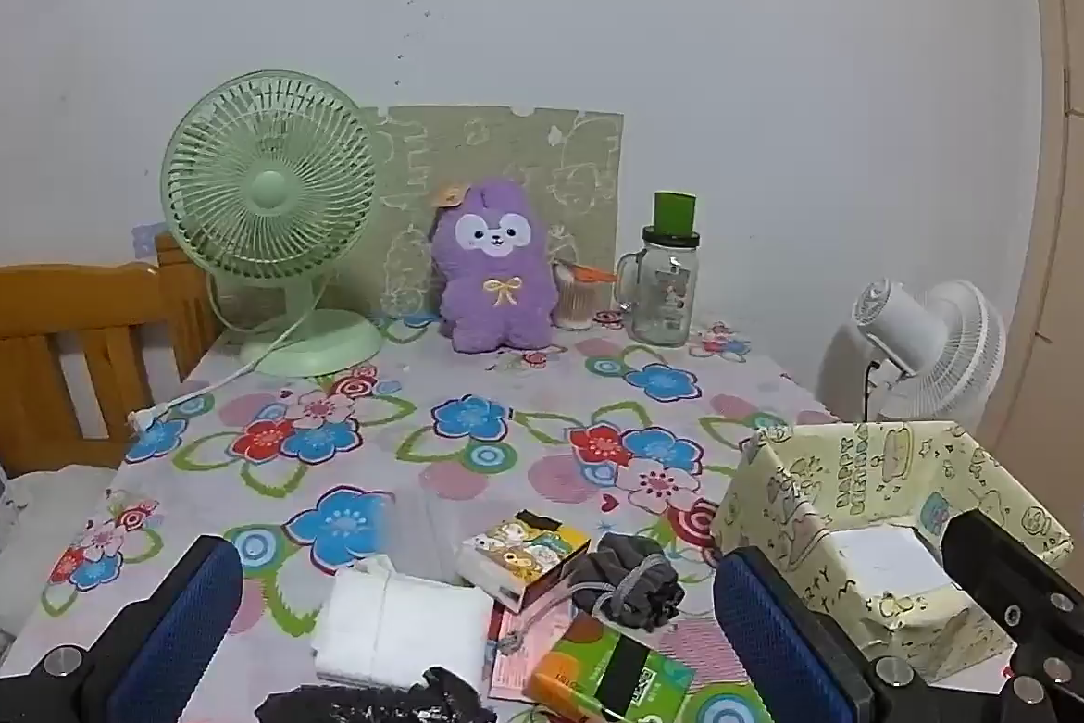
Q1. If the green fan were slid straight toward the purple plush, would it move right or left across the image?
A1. Right.

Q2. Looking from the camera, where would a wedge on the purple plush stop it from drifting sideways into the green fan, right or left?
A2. Left.

